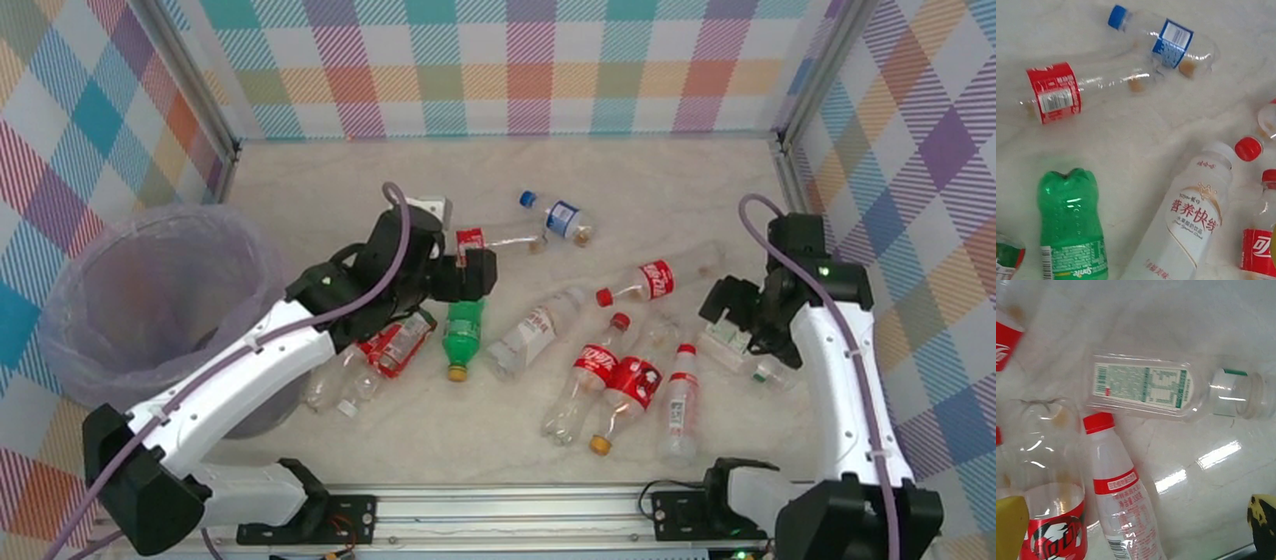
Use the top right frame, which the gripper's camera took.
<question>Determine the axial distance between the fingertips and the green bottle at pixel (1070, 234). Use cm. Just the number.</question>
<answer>11.3</answer>
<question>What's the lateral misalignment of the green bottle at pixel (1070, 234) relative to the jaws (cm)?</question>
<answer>left: 5.3</answer>
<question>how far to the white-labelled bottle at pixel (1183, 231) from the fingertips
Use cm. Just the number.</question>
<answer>19.1</answer>
